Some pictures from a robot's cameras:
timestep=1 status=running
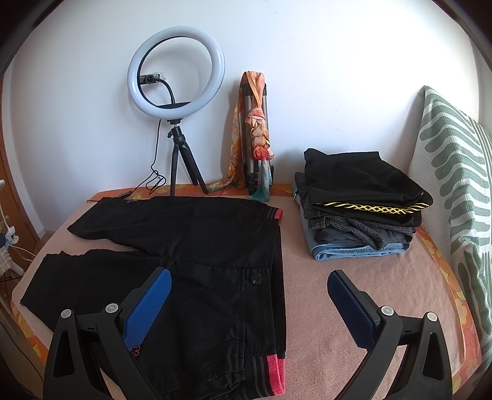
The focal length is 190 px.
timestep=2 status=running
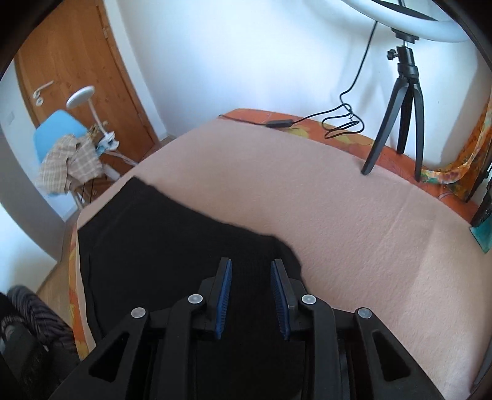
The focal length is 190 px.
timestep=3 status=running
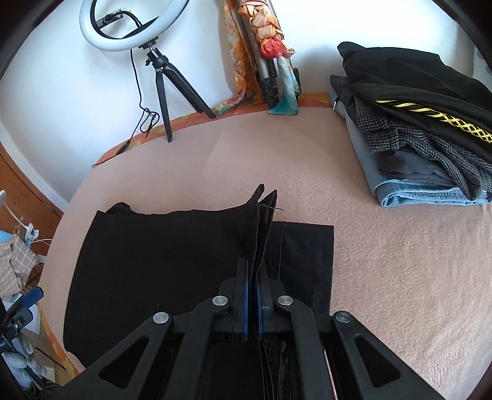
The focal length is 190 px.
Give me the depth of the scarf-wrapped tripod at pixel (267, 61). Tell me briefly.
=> It's roughly 23.7 centimetres from the lens.
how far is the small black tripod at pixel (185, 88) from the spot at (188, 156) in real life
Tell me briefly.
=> The distance is about 15.3 centimetres.
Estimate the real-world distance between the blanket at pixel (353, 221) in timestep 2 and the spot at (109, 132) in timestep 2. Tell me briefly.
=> 89.3 centimetres
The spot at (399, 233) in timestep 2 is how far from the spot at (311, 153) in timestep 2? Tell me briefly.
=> 19.2 centimetres
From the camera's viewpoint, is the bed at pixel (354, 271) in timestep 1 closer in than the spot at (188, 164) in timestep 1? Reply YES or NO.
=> YES
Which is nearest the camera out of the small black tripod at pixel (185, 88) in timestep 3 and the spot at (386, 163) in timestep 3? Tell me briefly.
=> I'd say the spot at (386, 163) in timestep 3.
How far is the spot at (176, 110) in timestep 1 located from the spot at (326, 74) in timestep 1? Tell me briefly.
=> My estimate is 40.1 centimetres.
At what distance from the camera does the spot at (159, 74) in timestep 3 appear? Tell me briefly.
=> Around 26.3 centimetres.
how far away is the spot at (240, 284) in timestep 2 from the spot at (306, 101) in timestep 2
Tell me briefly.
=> 39.4 centimetres
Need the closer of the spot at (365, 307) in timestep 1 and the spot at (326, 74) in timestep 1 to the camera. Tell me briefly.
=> I'd say the spot at (365, 307) in timestep 1.
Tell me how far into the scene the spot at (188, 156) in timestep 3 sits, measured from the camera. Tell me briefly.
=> 29.9 centimetres.
